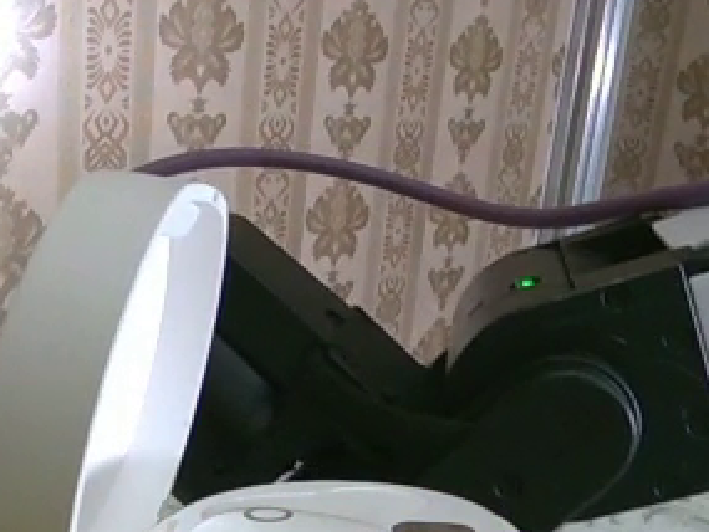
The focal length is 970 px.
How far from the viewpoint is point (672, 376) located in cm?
22.8

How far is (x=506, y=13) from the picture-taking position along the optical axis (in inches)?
34.10

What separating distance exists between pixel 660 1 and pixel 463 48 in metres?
0.20

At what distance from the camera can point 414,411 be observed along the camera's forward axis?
25.6 cm

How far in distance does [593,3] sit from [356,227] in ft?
1.06

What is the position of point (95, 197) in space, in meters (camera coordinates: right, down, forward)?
(-0.020, -0.005, 0.073)

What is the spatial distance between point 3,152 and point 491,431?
451 mm

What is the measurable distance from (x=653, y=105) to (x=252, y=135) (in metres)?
0.41

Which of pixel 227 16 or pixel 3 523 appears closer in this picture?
pixel 3 523

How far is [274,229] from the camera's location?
0.75 m

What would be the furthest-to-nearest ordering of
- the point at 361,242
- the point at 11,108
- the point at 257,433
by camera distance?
the point at 361,242
the point at 11,108
the point at 257,433

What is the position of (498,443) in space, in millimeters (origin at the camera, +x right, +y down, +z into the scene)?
(33, 41, 222)

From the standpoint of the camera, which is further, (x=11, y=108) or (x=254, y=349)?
(x=11, y=108)

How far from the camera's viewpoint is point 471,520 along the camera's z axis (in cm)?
9.4

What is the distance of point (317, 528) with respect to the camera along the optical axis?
3.10 inches

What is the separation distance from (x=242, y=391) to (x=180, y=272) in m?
0.15

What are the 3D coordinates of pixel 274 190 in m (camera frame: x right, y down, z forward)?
(-0.061, -0.056, 0.738)

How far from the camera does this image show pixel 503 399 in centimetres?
22.2

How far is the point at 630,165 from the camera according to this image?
935 mm

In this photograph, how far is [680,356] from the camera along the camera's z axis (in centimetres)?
22.7

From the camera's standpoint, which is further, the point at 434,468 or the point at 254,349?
the point at 254,349

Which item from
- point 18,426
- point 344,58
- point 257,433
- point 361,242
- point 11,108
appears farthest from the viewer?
point 361,242
